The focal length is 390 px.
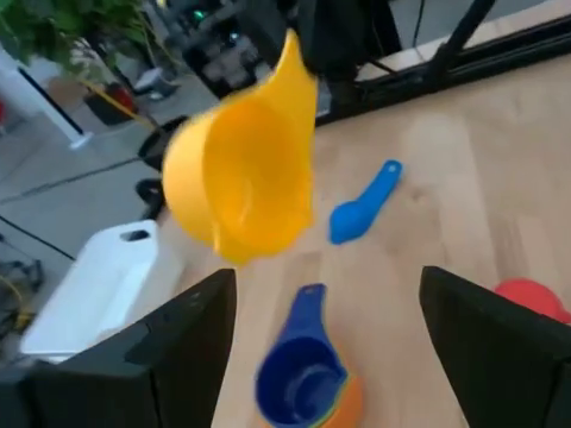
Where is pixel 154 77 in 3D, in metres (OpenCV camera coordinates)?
(-1.544, -1.602, 4.582)

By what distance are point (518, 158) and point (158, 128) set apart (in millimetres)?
575

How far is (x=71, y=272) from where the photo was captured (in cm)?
54.6

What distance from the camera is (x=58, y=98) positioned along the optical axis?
4.903 meters

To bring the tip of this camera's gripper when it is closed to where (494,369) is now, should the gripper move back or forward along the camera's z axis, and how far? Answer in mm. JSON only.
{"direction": "back", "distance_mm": 38}

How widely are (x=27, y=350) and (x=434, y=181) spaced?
1.753 feet

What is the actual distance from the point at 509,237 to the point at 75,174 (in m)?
4.307

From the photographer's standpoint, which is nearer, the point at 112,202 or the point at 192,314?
the point at 192,314

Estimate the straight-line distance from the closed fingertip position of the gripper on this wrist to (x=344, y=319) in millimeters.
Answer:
300

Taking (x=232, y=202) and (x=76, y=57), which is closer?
(x=232, y=202)

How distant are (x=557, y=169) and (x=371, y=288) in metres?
0.235

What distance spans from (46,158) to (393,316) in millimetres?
5501

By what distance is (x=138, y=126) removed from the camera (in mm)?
4134

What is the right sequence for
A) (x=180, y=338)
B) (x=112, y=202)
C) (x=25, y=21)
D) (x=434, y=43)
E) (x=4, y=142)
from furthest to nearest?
1. (x=4, y=142)
2. (x=112, y=202)
3. (x=434, y=43)
4. (x=25, y=21)
5. (x=180, y=338)

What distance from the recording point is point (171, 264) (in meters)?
0.549

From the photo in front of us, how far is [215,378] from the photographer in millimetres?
83

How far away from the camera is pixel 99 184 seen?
3.461 meters

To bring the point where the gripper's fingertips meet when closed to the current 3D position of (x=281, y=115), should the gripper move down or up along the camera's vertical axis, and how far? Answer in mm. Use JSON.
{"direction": "up", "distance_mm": 67}

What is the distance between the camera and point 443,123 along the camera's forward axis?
534 mm

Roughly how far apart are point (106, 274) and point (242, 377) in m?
0.306

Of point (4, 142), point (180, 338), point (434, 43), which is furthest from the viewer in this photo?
point (4, 142)

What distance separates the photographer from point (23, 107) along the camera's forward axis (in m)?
5.425

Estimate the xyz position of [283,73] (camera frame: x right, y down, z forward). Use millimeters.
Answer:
(-1, -72, 198)

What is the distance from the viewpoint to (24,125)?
18.821ft

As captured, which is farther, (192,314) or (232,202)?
(232,202)

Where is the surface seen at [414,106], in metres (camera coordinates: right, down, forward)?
(0.201, -0.168, 0.593)

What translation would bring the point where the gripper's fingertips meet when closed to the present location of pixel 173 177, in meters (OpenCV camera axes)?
(-0.061, -0.035, 0.055)
